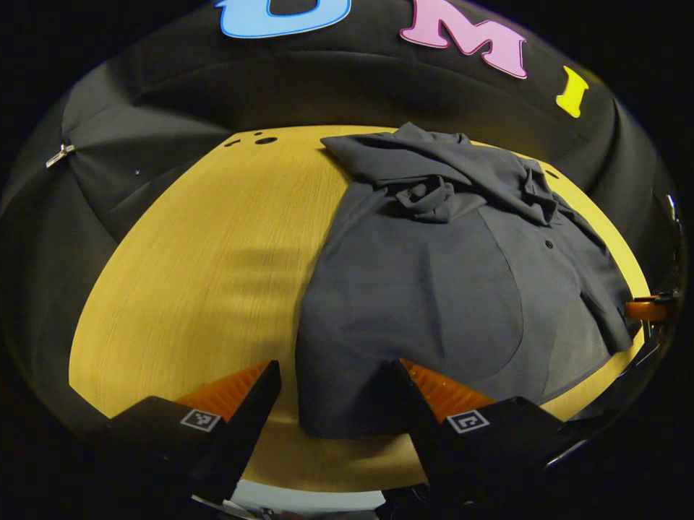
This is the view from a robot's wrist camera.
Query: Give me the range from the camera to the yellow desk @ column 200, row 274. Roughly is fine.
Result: Maybe 20 cm.
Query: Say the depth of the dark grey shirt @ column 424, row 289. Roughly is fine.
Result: It's 19 cm away.
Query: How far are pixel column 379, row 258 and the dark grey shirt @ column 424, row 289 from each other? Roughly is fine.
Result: Close to 5 cm.
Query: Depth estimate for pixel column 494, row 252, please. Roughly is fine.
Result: Roughly 22 cm from the viewpoint.
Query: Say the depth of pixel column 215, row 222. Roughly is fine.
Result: Somewhere near 25 cm.
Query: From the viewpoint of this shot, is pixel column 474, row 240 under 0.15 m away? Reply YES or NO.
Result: NO
